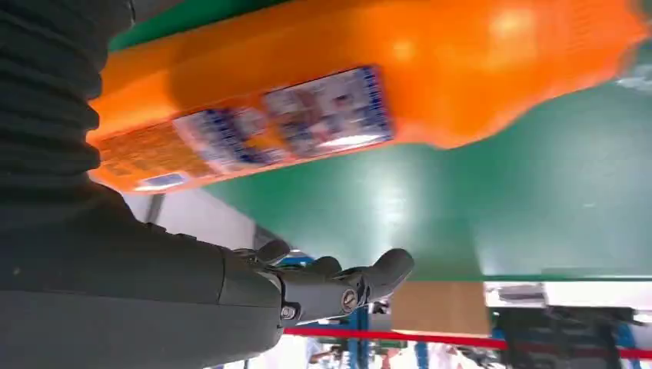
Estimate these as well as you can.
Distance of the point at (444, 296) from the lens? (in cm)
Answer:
75.5
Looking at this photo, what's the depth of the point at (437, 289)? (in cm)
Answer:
76.4
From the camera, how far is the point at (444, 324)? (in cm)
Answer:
73.5
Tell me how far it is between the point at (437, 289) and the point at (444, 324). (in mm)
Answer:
76
